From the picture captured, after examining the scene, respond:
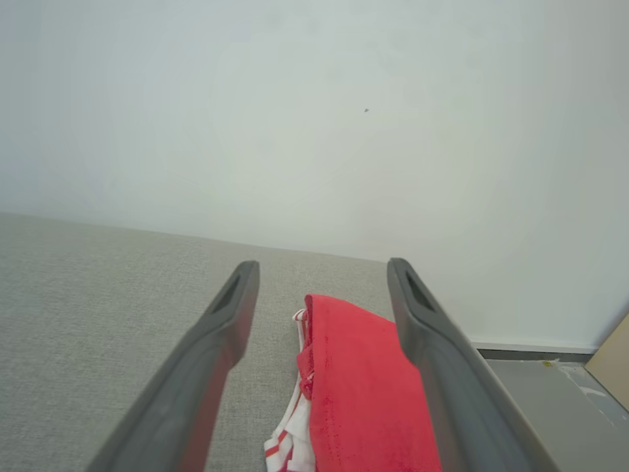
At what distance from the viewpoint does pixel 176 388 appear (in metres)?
0.065

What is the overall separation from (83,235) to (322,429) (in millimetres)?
340

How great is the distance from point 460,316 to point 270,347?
0.605 metres

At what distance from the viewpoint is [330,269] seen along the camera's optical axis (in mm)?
431

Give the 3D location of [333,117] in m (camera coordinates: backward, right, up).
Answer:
(-0.523, 0.030, 0.186)

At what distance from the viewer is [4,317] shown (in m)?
0.240

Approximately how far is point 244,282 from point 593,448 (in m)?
0.905

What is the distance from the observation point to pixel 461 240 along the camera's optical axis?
0.640m

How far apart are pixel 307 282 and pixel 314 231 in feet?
0.756

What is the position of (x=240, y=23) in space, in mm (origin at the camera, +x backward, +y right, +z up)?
(-463, -100, 289)

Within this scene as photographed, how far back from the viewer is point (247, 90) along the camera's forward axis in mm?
497

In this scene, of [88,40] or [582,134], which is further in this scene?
[582,134]

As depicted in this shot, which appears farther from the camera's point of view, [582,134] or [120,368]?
[582,134]

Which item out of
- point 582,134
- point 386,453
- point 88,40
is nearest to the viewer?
point 386,453

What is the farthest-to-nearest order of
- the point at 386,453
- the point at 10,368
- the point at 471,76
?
the point at 471,76 → the point at 10,368 → the point at 386,453

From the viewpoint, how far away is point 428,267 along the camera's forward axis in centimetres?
66.1

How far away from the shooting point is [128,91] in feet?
1.587

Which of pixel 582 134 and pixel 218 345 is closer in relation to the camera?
pixel 218 345

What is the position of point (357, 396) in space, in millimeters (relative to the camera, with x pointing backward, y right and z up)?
(-203, 28, -105)

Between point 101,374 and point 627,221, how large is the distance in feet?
3.143

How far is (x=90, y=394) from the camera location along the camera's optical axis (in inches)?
7.99

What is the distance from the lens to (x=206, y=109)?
502mm

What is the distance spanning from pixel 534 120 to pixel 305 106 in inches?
15.68
